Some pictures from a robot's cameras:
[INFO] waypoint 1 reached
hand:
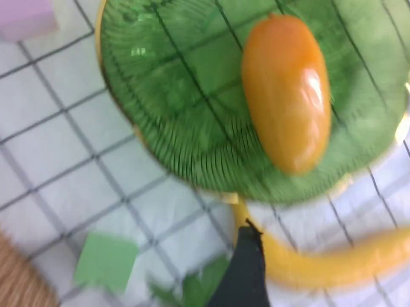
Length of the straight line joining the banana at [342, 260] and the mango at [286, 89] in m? 0.156 m
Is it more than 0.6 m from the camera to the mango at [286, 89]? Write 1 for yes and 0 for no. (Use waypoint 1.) 0
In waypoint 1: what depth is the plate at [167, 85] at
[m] 0.284 m
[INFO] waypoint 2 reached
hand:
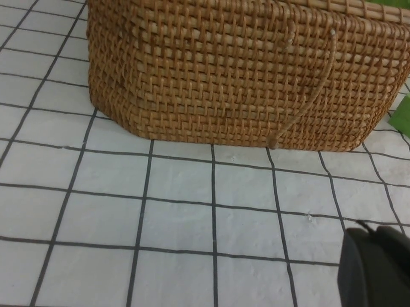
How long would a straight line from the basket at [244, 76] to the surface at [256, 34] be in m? 0.032 m
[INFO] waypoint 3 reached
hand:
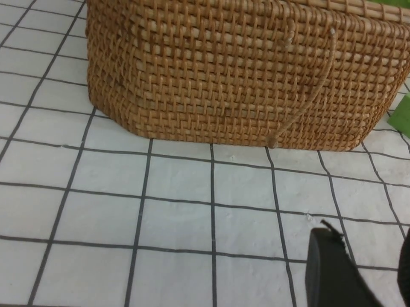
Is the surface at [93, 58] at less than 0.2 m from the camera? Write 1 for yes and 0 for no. 0
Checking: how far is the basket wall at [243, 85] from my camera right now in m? 0.284 m
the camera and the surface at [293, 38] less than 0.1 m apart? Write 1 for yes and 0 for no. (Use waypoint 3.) 0
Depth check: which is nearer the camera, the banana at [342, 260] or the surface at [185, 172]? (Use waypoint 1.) the surface at [185, 172]
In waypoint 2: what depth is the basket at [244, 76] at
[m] 0.280 m
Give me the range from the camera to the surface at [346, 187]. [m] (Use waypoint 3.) 0.315 m
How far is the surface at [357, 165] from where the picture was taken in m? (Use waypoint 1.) 0.294 m
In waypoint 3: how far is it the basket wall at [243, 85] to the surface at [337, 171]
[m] 0.116 m
